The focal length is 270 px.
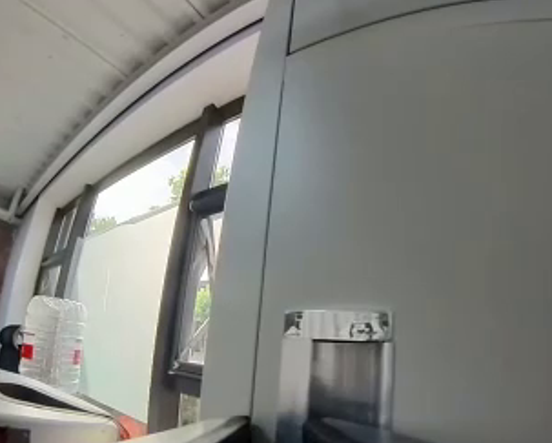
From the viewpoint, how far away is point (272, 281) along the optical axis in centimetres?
11.4

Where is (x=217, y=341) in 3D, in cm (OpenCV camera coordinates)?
(-2.7, 5.4, 11.6)

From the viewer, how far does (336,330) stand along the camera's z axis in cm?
10.0

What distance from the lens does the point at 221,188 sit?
1298 mm

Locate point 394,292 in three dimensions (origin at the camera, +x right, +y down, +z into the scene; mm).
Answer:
(46, 26, 99)

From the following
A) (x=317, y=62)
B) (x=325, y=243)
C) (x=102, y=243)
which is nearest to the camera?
(x=325, y=243)

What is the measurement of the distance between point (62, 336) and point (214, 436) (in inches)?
46.94

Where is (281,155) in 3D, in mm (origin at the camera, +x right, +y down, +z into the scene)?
(3, -34, 145)

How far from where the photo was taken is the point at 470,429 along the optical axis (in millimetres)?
56

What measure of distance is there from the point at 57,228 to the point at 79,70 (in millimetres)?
1989

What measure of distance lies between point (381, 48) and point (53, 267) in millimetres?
3363

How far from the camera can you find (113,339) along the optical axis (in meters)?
1.419

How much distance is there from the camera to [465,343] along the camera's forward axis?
0.227 feet

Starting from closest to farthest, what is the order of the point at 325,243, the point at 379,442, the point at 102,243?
1. the point at 379,442
2. the point at 325,243
3. the point at 102,243

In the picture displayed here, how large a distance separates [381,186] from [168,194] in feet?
5.605

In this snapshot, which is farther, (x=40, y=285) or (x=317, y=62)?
(x=40, y=285)

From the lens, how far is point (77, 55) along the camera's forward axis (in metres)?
1.564

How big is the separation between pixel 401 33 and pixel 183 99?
1736 mm

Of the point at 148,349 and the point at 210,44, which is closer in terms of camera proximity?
the point at 148,349

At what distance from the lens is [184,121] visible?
70.33 inches

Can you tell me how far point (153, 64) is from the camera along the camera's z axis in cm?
153.0

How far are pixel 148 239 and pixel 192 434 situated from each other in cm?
168.0
